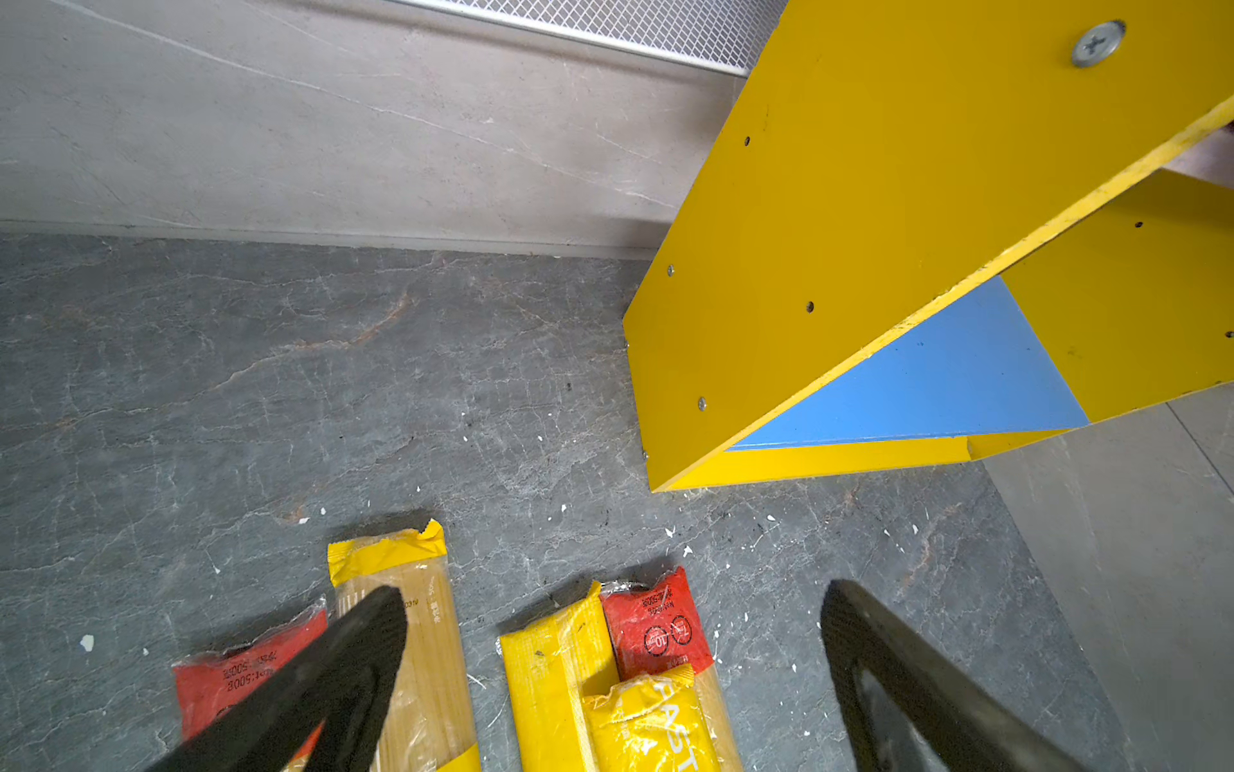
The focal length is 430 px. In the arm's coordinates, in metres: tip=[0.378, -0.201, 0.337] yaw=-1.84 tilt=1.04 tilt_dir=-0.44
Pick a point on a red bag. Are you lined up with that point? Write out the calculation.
Red bag: pixel (657, 634)
Where the gripper would land if it went straight down: (504, 640)
Error right in the picture: about 0.126 m
Error up in the picture: about 0.004 m
Picture right, in the arm's axes = (cos(yaw), sin(yaw)) = (cos(-1.84), sin(-1.84)) = (-0.266, -0.964)
Picture up, in the arm's axes = (-sin(yaw), cos(yaw)) = (0.964, -0.266)
Move = error right * picture right + error up * picture up = 0.126 * (-0.266, -0.964) + 0.004 * (0.964, -0.266) = (-0.030, -0.123) m
New position = tip + move = (0.378, -0.201) + (-0.030, -0.123) = (0.348, -0.324) m
Distance to move = sqrt((-0.030)^2 + (-0.123)^2) = 0.127 m
Lined up (within 0.02 m)? 0.127 >= 0.02, so no
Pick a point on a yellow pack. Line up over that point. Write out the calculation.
Yellow pack: pixel (644, 722)
Where the gripper would land if it went straight down: (504, 640)
Error right in the picture: about 0.105 m
Error up in the picture: about -0.049 m
Picture right, in the arm's axes = (cos(yaw), sin(yaw)) = (cos(-1.84), sin(-1.84)) = (-0.266, -0.964)
Picture up, in the arm's axes = (-sin(yaw), cos(yaw)) = (0.964, -0.266)
Move = error right * picture right + error up * picture up = 0.105 * (-0.266, -0.964) + (-0.049) * (0.964, -0.266) = (-0.075, -0.088) m
New position = tip + move = (0.378, -0.201) + (-0.075, -0.088) = (0.303, -0.289) m
Distance to move = sqrt((-0.075)^2 + (-0.088)^2) = 0.116 m
Lined up before moving (within 0.02 m)? 0.116 >= 0.02, so no
